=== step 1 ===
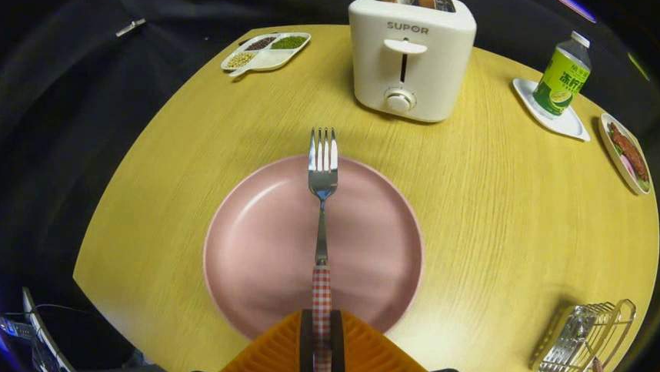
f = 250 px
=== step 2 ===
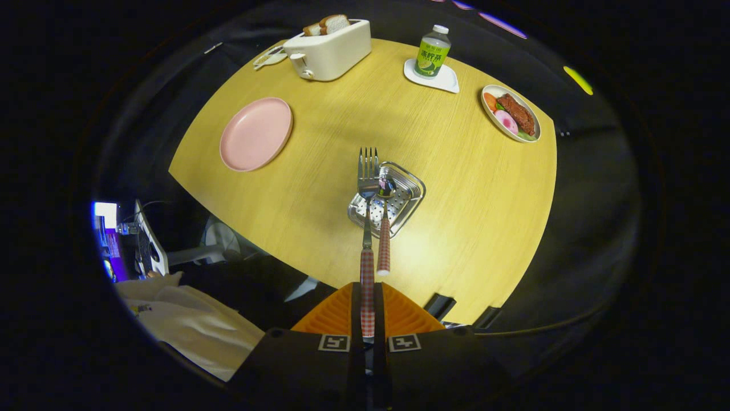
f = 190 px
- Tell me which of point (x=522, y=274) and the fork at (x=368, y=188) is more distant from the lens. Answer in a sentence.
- The farther one is point (x=522, y=274).
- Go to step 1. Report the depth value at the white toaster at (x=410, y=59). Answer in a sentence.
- The camera is 21.5 cm from the white toaster at (x=410, y=59).
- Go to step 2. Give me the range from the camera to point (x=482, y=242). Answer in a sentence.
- It's roughly 32.9 cm from the lens.
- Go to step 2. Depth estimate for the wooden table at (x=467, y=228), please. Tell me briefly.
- 33.0 cm from the camera.
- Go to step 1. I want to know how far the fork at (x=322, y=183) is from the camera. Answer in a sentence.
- It's roughly 18.6 cm from the lens.
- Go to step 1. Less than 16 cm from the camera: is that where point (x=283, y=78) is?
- No
